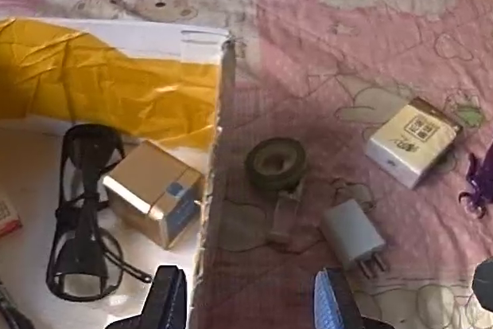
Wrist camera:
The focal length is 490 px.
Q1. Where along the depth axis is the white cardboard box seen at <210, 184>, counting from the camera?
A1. Estimated at 21.4 centimeters.

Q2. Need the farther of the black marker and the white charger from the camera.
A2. I think the white charger.

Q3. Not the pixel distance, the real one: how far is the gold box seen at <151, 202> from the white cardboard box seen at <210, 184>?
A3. Looks like 9.0 centimeters.

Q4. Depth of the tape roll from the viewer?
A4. 36.8 centimeters.

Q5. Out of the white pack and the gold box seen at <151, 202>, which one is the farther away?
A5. the white pack

